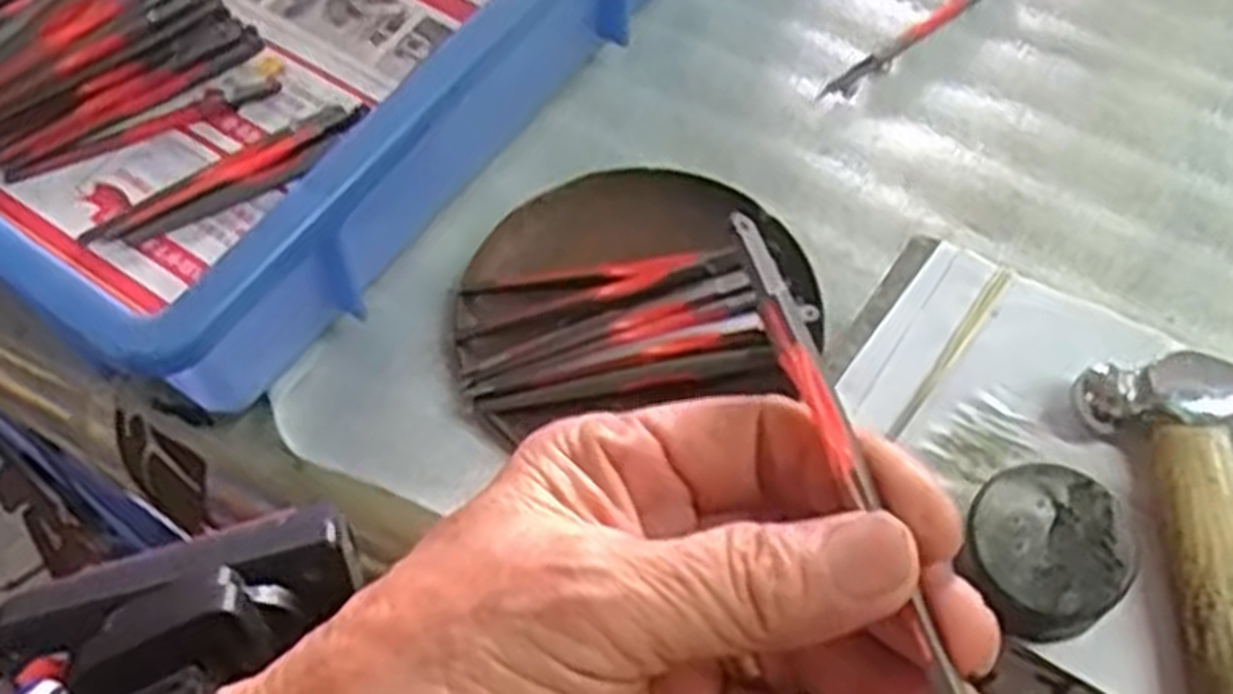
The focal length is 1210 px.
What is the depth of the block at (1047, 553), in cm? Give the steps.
Edge pixels: (957, 559), (1138, 559)
Actual size ≈ 4.3 cm
Size in pixels = 1138 - 957 = 181 px
Distance from the camera = focal length × actual size / size in pixels = 1210 × 4.3 / 181 = 28.7 cm
